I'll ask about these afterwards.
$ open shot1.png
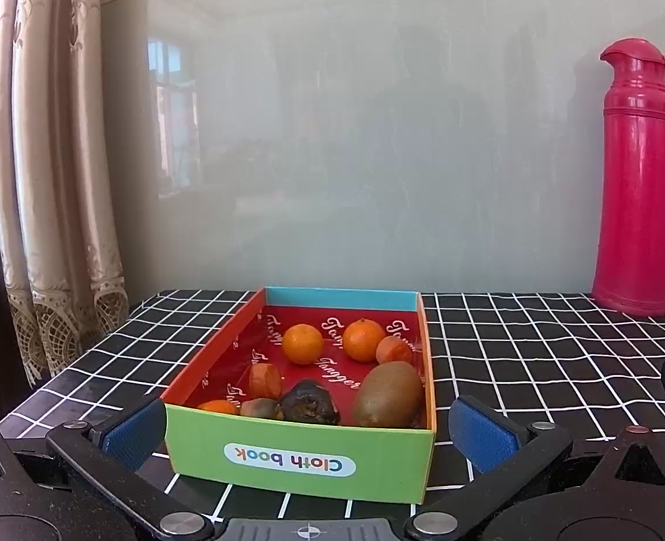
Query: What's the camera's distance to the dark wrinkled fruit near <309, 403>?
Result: About 29.6 cm.
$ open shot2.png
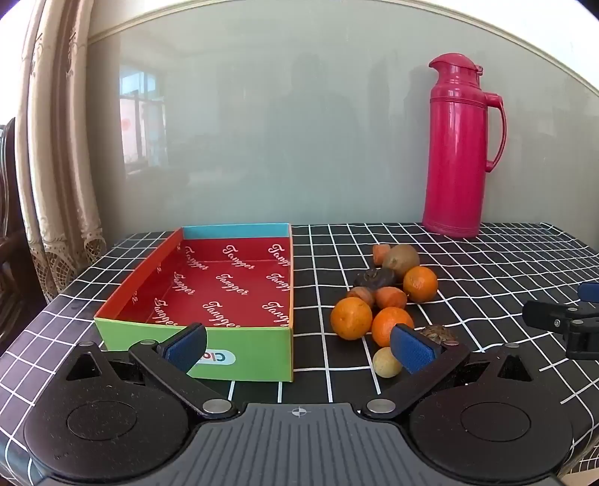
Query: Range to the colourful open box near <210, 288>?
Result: Approximately 34.4 cm.
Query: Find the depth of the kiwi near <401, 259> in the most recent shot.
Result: I'd estimate 32.4 cm.
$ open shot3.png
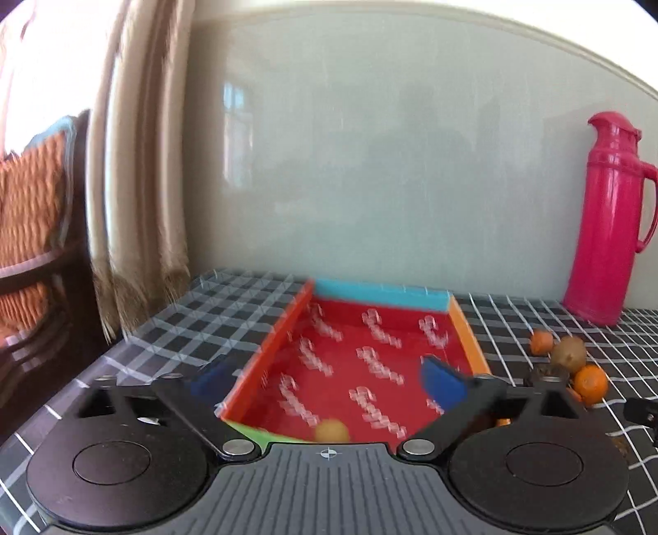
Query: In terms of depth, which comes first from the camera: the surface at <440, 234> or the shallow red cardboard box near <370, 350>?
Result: Closer: the shallow red cardboard box near <370, 350>
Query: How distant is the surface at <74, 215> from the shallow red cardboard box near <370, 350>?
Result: Somewhere around 66.2 cm.
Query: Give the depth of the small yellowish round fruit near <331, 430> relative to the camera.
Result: About 20.9 cm from the camera.
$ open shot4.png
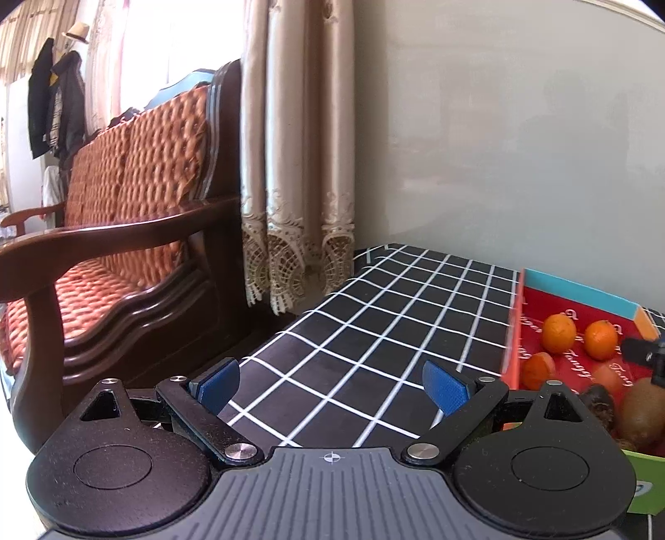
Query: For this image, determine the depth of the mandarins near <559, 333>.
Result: Depth: 23.5 cm.
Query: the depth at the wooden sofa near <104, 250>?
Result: Approximately 37.5 cm.
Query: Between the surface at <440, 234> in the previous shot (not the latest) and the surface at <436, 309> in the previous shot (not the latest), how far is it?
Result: 22.4 cm
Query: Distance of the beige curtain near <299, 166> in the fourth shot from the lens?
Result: 50.2 cm from the camera.
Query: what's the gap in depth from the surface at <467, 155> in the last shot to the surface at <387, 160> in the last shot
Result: Around 8.2 cm, I think.
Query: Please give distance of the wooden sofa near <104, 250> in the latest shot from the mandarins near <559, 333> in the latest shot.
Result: 58.6 cm or so.
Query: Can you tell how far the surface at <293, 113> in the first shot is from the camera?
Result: About 61.5 cm.
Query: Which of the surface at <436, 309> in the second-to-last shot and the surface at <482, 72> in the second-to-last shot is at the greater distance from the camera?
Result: The farther one is the surface at <482, 72> in the second-to-last shot.
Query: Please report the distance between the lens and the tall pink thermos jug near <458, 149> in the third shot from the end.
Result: 45.0 cm.
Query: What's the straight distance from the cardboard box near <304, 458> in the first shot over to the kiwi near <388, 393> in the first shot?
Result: They're about 8.1 cm apart.
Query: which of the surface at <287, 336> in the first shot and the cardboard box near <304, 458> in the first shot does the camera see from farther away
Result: That's the surface at <287, 336> in the first shot.
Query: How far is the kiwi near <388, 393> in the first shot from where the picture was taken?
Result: 28.5 cm, roughly.
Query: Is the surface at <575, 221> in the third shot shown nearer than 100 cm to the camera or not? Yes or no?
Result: yes
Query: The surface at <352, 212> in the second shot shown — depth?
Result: Its depth is about 60.9 cm.
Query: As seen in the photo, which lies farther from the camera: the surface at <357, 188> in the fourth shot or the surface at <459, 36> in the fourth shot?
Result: The farther one is the surface at <357, 188> in the fourth shot.
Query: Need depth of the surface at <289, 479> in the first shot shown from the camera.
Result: It's roughly 23.7 cm from the lens.
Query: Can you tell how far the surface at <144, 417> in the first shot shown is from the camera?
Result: Looks like 10.7 cm.
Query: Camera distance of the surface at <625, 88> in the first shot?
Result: Its depth is about 45.1 cm.
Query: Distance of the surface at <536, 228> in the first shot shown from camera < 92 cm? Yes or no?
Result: yes
